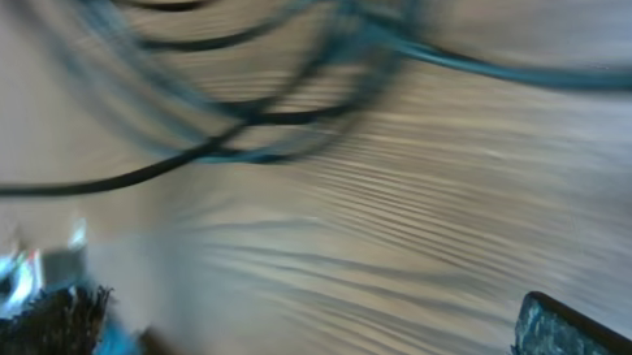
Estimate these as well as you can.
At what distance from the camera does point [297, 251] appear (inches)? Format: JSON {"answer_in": 9.4}
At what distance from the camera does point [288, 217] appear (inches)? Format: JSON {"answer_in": 9.5}
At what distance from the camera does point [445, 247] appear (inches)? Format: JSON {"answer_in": 6.4}
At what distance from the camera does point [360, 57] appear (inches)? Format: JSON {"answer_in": 7.1}
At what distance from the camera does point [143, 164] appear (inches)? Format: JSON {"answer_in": 16.9}
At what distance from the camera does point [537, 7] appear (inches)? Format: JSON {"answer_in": 4.8}
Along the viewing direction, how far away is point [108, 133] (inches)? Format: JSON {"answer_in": 20.7}
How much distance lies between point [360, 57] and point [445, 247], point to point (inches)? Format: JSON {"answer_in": 3.4}
